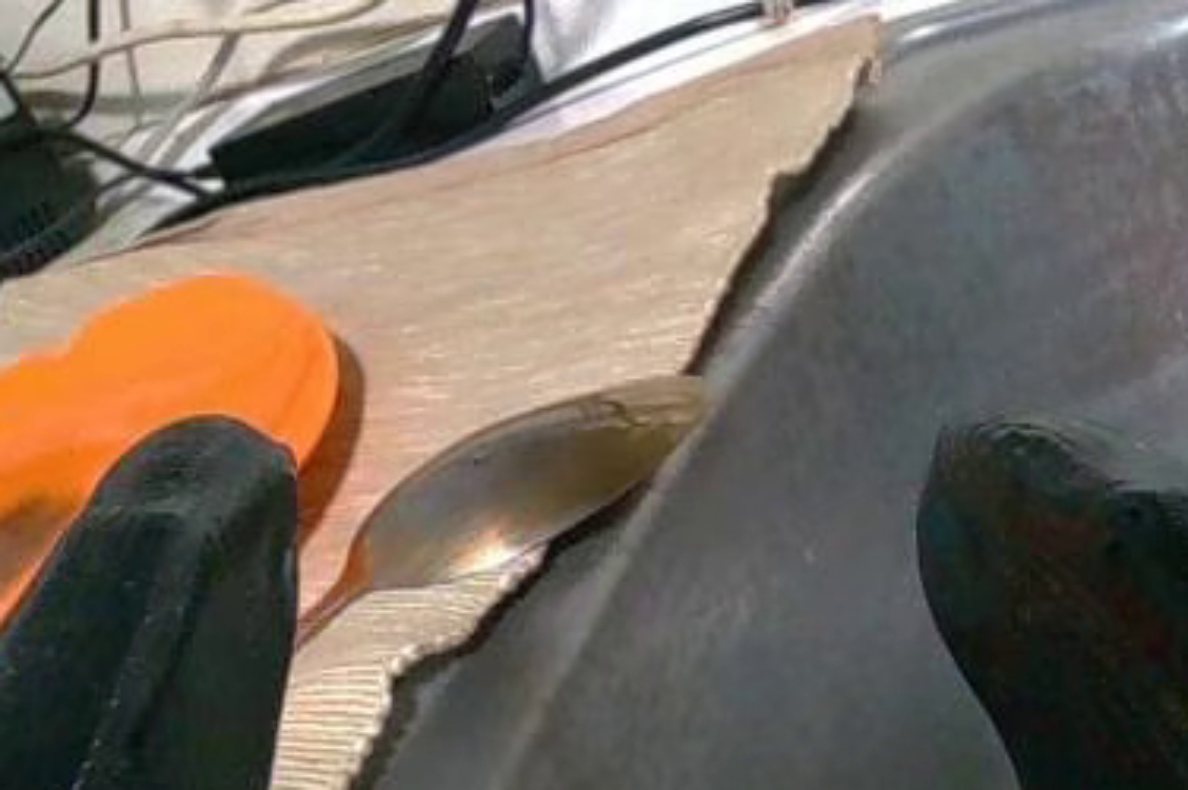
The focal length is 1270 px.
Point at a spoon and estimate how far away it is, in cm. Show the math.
Pixel: (519, 481)
Opposite edges: (342, 572), (703, 391)
Size in pixels = √((703 - 342)² + (572 - 391)²) = 404 px
Real size ≈ 7.0 cm
Distance from the camera = focal length × real size / size in pixels = 1270 × 7.0 / 404 = 22.0 cm
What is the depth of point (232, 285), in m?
0.352
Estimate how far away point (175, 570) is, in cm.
7.6
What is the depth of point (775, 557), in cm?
24.3
